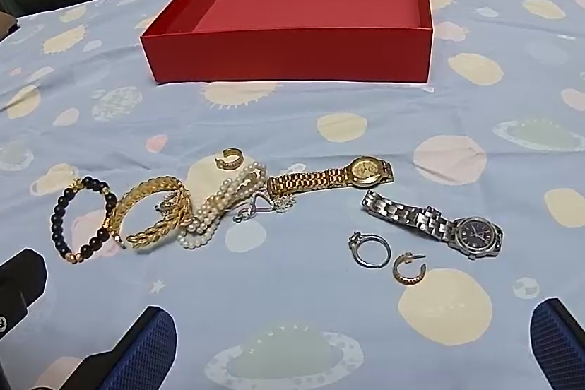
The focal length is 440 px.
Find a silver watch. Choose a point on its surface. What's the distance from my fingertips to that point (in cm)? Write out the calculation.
Where the fingertips would meet: pixel (353, 297), depth ≈ 12.9 cm
Silver watch: pixel (434, 225), depth ≈ 23.7 cm
Ahead = object depth − fingertip depth = 23.7 − 12.9 = 10.8 cm
Right of the fingertips ≈ 4.6 cm
Down from the fingertips ≈ -1.0 cm
Distance = √(ahead² + right² + down²) = √(10.8² + 4.6² + (-1.0)²) = 11.8 cm
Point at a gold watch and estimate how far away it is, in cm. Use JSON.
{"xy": [332, 176], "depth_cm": 27.3}
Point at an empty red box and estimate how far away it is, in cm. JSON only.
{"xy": [290, 52], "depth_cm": 32.5}
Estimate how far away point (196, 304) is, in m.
0.217
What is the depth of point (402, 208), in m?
0.249
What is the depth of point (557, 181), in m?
0.262
